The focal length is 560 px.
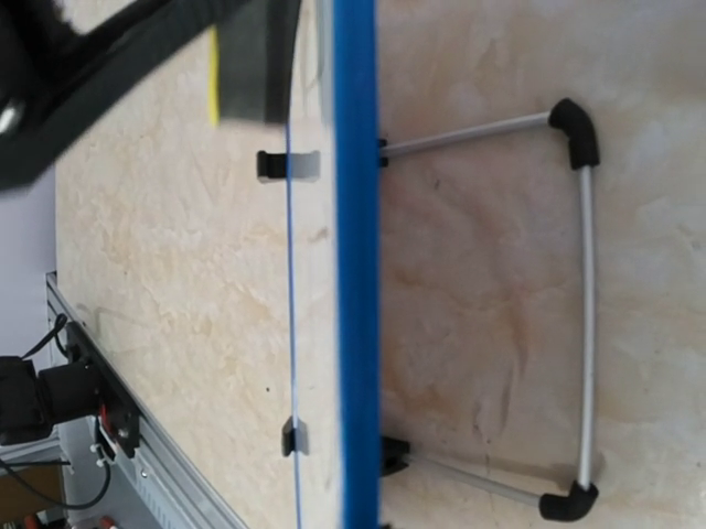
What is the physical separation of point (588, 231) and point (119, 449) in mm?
582

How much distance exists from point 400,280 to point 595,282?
0.309 feet

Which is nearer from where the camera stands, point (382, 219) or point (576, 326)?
point (576, 326)

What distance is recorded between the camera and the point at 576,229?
0.196 m

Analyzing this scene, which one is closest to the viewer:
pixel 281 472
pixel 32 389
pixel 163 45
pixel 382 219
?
pixel 163 45

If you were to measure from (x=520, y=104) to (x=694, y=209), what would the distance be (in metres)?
0.076

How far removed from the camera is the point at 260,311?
35.1 centimetres

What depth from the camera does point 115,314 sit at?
546 mm

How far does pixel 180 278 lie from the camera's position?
0.427 meters

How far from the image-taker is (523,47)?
7.89 inches

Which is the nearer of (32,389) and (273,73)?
(273,73)

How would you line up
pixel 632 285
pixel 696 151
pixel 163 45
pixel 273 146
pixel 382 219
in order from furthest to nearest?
pixel 273 146, pixel 382 219, pixel 632 285, pixel 696 151, pixel 163 45

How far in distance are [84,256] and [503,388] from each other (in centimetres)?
52.1

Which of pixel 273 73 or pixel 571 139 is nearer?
pixel 273 73

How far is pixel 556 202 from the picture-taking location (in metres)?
0.201

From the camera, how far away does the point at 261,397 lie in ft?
1.196

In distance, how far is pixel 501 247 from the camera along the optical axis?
0.724 ft

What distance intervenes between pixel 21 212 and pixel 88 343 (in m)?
0.214

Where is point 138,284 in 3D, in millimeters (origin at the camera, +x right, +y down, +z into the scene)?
(-189, 18, 491)

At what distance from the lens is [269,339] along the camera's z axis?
1.142 ft

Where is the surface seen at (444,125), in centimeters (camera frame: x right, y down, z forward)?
(4.1, -5.9, 23.2)

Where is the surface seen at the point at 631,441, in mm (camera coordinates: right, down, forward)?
(105, 65, 190)

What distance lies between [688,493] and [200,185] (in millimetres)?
337
